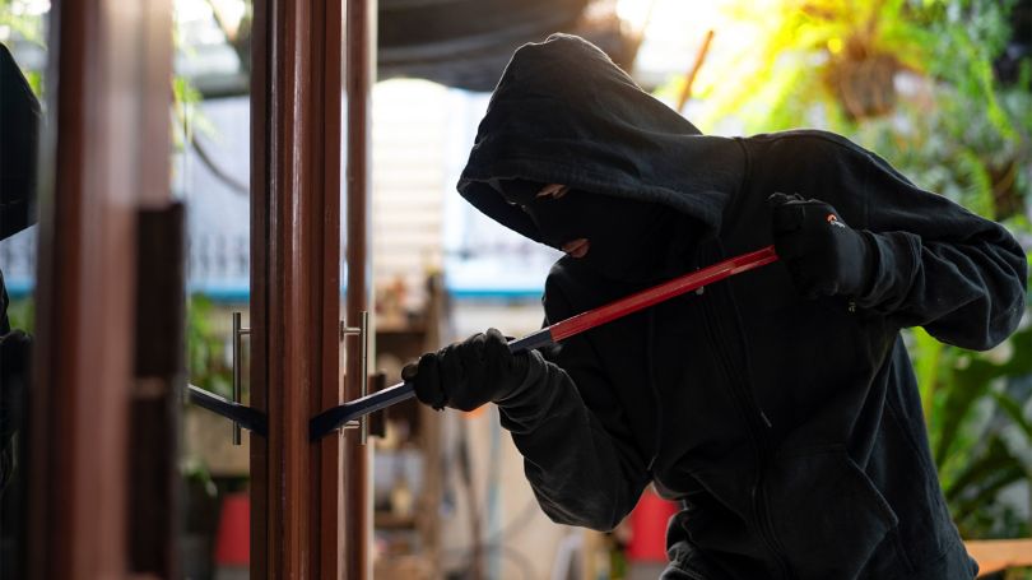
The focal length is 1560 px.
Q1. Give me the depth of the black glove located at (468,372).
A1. Looks like 1.83 m.

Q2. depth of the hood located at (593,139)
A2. I'd say 1.98 m.

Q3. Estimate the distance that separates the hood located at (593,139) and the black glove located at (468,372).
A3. My estimate is 0.36 m.

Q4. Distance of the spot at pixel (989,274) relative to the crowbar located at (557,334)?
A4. Somewhere around 0.60 m.

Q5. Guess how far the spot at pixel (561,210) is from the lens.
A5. Around 2.03 m.

